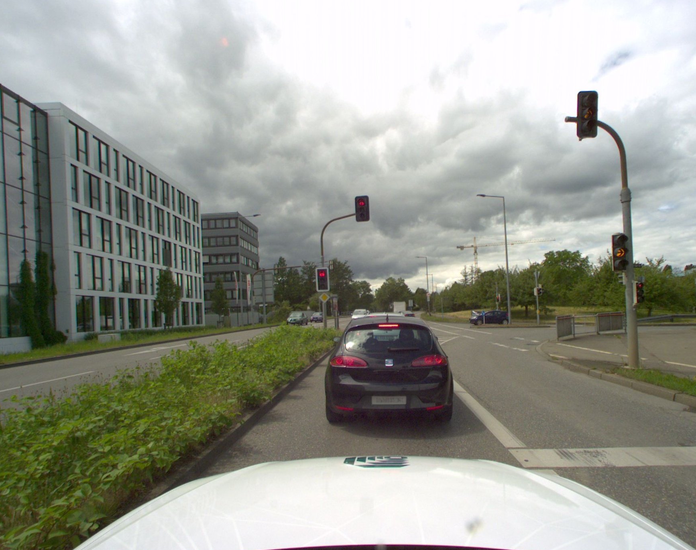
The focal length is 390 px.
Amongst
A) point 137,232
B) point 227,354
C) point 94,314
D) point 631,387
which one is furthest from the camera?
point 137,232

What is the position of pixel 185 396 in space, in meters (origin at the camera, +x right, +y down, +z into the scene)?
(-2.14, 1.61, 5.21)

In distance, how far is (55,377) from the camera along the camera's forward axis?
10.4 meters

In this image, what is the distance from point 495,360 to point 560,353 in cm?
252

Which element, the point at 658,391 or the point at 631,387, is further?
the point at 631,387

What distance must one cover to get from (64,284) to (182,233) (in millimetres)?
20746

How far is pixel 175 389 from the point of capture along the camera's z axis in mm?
6120

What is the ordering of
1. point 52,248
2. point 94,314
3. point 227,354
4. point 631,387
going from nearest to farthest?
point 631,387, point 227,354, point 52,248, point 94,314

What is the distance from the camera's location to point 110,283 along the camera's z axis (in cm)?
3735

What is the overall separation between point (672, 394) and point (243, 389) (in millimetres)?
6745

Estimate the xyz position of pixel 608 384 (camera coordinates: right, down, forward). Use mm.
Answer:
(5165, 2136, 7241)

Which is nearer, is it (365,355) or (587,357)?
(365,355)

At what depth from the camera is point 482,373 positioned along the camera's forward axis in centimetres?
904

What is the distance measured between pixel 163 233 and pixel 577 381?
48.1 meters

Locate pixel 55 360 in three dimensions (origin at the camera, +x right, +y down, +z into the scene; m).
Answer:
(-10.32, 3.05, 14.24)

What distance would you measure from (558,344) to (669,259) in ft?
174

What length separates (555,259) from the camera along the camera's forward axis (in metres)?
61.3

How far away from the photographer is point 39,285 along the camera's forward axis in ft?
101

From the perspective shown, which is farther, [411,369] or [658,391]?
[658,391]

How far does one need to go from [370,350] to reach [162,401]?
2644mm

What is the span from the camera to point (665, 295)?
38.4 metres

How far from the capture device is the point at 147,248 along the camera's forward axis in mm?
43620

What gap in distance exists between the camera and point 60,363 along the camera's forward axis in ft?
44.3
